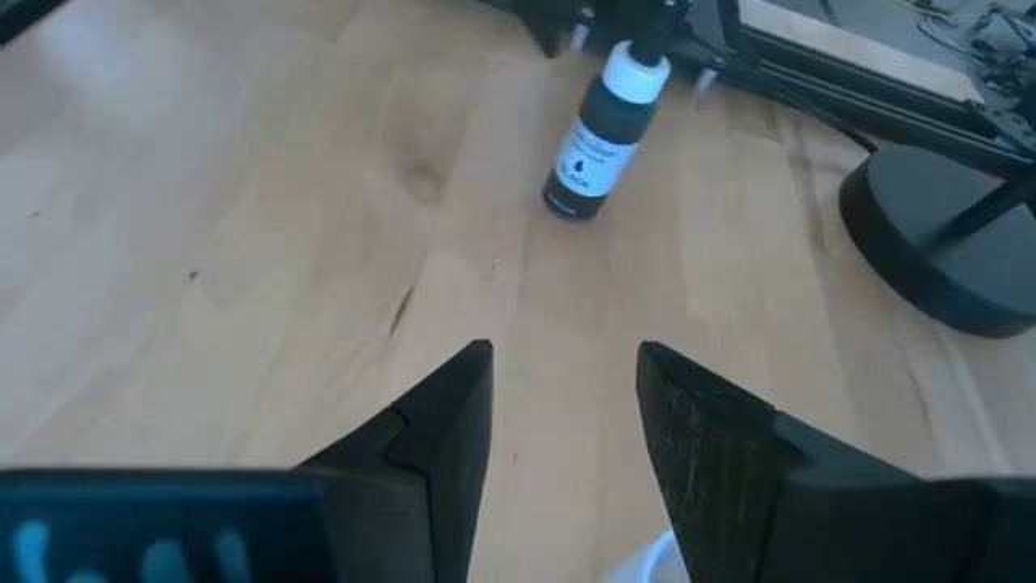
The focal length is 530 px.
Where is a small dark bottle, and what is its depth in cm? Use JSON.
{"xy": [620, 102], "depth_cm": 23.3}
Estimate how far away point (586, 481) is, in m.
0.216
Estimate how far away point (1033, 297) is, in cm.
32.6
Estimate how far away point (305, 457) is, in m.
0.194
